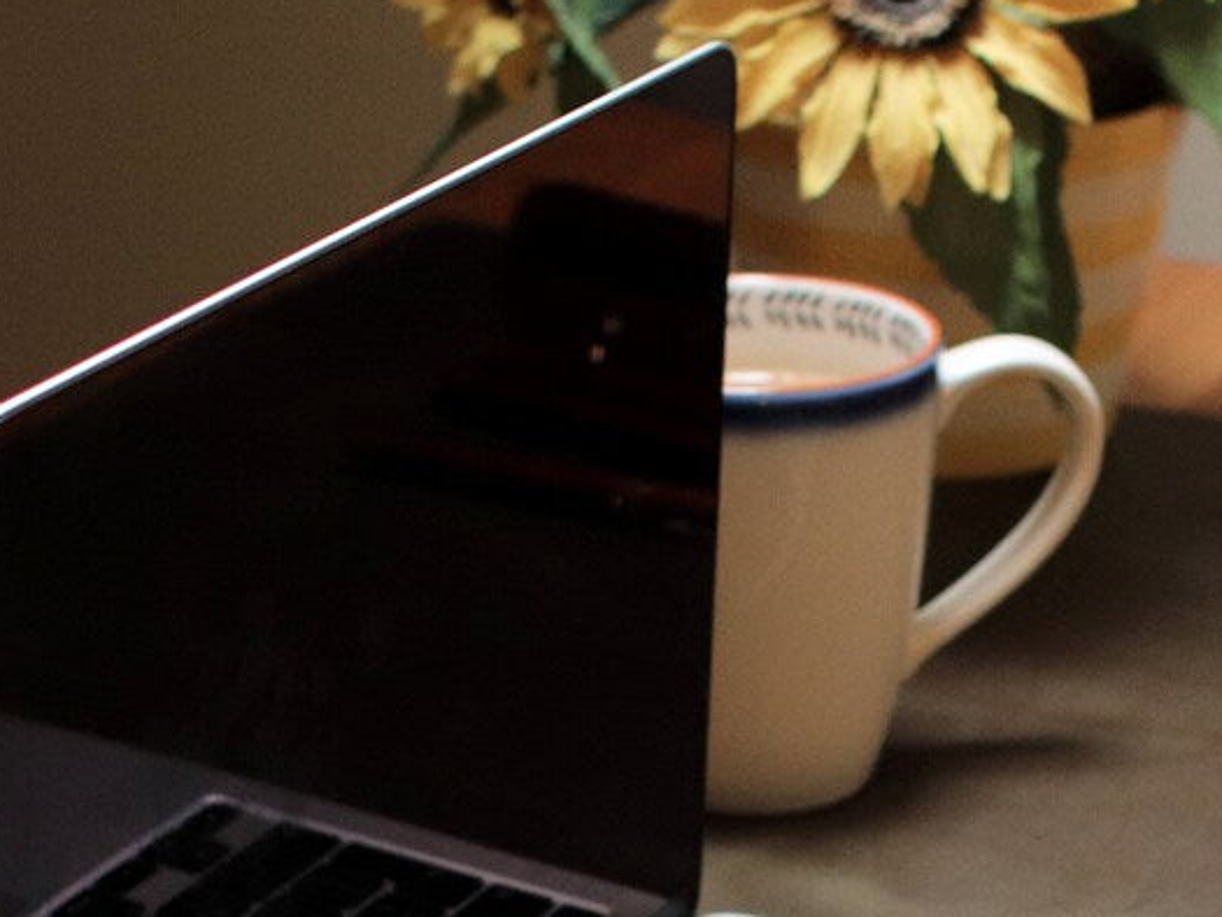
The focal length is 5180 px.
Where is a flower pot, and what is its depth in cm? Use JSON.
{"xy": [894, 259], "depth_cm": 125.2}
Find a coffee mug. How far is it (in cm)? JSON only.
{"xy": [848, 524], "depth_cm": 112.8}
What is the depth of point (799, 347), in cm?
117.1
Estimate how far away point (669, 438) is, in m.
1.049
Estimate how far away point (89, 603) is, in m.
0.864
